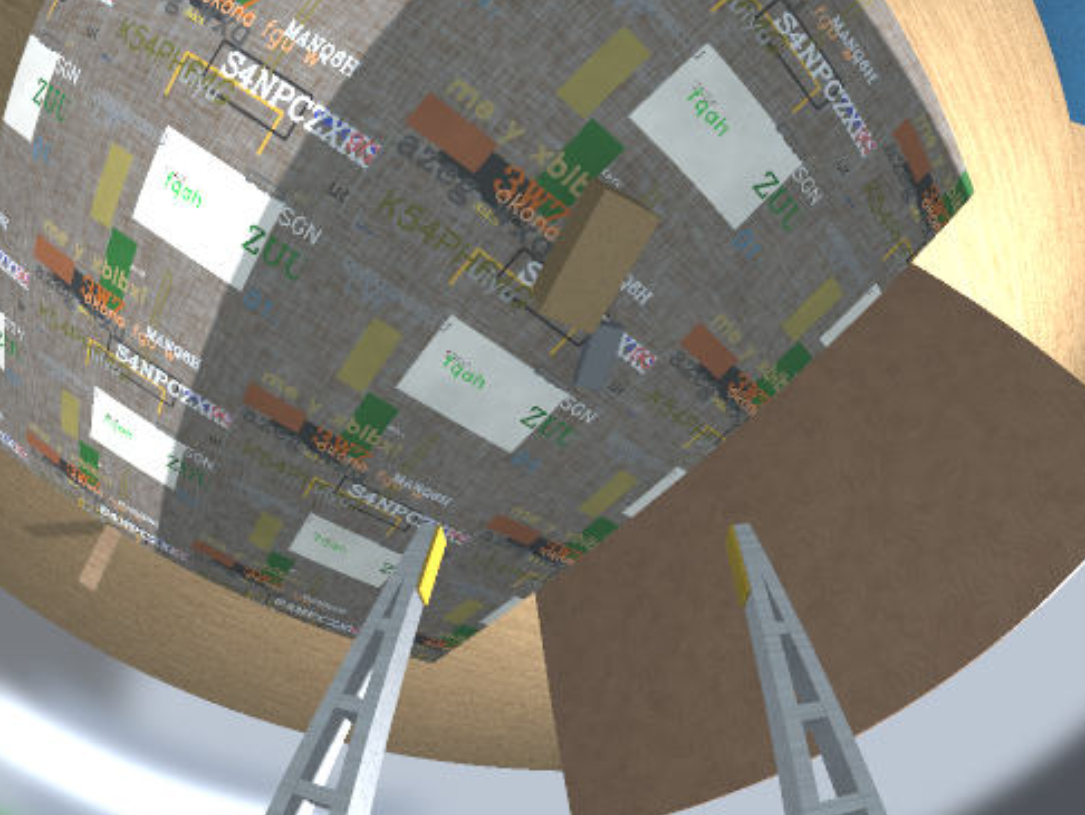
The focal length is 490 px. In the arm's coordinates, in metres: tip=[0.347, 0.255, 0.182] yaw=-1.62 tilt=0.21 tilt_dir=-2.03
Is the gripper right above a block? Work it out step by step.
Block: pixel (599, 356)
Where the gripper would land: (514, 214)
Offset right in the picture ≈ 0.056 m
Offset up in the picture ≈ -0.116 m
Picture right, in the arm's axes = (cos(yaw), sin(yaw)) = (cos(-1.62), sin(-1.62)) = (-0.049, -0.999)
Picture up, in the arm's axes = (-sin(yaw), cos(yaw)) = (0.999, -0.049)
Move = offset right × picture right + offset up × picture up = 0.056 × (-0.049, -0.999) + (-0.116) × (0.999, -0.049) = (-0.119, -0.050) m
Target = tip + move = (0.347, 0.255) + (-0.119, -0.050) = (0.228, 0.205) m
Length of the move = √((-0.119)² + (-0.050)²) = 0.129 m
Lined up (within 0.02 m)? 0.129 ≥ 0.02, so no
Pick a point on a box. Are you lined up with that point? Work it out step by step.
Box: pixel (592, 255)
Where the gripper would land: (514, 214)
Offset right in the picture ≈ 0.045 m
Offset up in the picture ≈ -0.020 m
Picture right, in the arm's axes = (cos(yaw), sin(yaw)) = (cos(-1.62), sin(-1.62)) = (-0.049, -0.999)
Picture up, in the arm's axes = (-sin(yaw), cos(yaw)) = (0.999, -0.049)
Move = offset right × picture right + offset up × picture up = 0.045 × (-0.049, -0.999) + (-0.020) × (0.999, -0.049) = (-0.022, -0.044) m
Target = tip + move = (0.347, 0.255) + (-0.022, -0.044) = (0.325, 0.211) m
Length of the move = √((-0.022)² + (-0.044)²) = 0.049 m
Lined up (within 0.02 m)? 0.049 ≥ 0.02, so no
